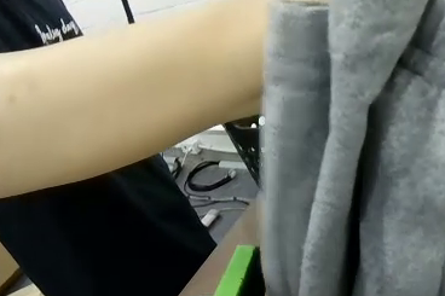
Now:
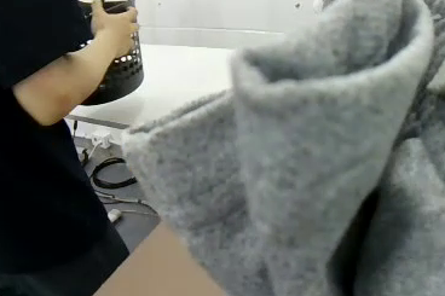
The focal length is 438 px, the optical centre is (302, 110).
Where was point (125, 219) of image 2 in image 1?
[222, 217]
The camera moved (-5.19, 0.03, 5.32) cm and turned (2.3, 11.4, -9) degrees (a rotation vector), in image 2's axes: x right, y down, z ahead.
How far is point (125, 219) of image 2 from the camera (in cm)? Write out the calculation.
Same point in image 1: (222, 217)
Lens distortion: too large to triangulate
Depth ≈ 196.1 cm
